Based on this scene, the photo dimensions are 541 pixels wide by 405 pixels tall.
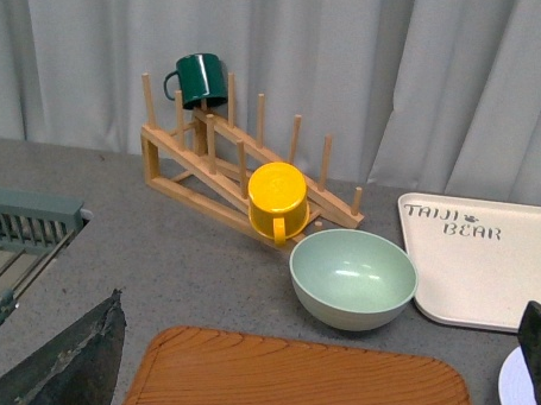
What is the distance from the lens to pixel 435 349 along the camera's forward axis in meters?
0.480

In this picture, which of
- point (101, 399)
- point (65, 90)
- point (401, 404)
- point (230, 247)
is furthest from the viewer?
point (65, 90)

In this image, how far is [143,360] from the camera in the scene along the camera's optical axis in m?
0.434

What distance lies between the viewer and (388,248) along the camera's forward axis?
1.772 feet

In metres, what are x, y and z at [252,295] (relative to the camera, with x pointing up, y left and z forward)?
(-0.105, 0.020, 0.534)

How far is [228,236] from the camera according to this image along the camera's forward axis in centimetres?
63.4

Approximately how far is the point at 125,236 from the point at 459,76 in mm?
513

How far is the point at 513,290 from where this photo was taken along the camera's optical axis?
56.9 centimetres

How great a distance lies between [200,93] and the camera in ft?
2.288

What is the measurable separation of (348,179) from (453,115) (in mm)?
185

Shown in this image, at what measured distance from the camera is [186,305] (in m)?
0.514

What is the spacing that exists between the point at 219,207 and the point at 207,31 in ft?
0.853

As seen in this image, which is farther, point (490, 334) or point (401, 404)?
point (490, 334)

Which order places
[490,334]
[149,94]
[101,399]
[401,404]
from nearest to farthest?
1. [101,399]
2. [401,404]
3. [490,334]
4. [149,94]

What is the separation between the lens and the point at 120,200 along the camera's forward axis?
2.304 feet

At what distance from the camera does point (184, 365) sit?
1.414ft

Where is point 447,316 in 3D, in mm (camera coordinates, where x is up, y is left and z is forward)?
(-127, -197, 520)

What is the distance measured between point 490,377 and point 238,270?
29.6 centimetres

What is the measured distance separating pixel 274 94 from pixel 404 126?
201 millimetres

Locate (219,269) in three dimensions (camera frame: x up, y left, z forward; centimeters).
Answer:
(-8.1, 6.2, 57.2)

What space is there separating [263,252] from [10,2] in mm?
560

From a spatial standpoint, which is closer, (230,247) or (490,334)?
(490,334)

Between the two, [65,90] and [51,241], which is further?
[65,90]
